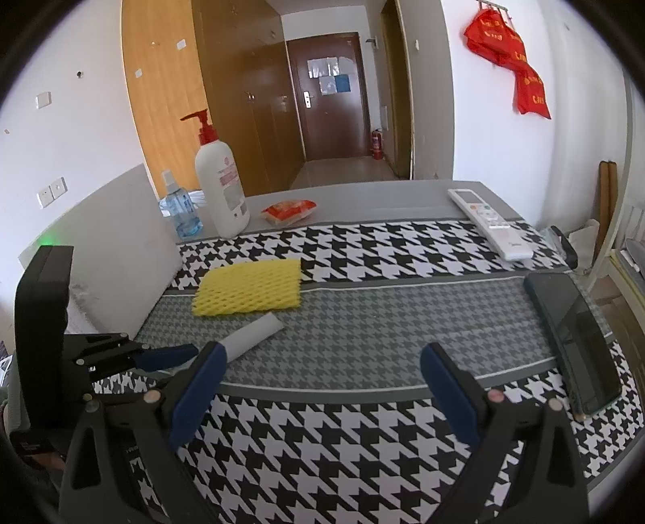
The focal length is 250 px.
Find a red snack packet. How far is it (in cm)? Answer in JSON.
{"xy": [288, 210], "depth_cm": 33.9}
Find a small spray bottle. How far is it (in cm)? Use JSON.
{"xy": [182, 210], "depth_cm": 36.2}
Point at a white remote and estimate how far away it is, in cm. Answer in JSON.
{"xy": [490, 224], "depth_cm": 25.7}
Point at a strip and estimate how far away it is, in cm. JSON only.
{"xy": [254, 333], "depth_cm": 19.8}
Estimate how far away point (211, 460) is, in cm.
12.2
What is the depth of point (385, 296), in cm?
22.3
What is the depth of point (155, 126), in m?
1.061
